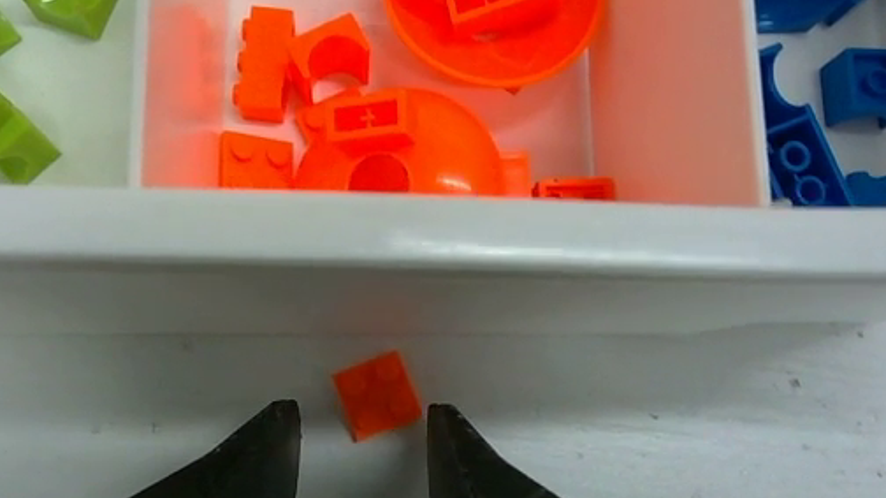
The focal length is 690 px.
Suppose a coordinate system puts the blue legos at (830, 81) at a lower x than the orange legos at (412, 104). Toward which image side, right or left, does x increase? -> left
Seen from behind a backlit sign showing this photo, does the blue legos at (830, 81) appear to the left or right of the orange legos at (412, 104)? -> left
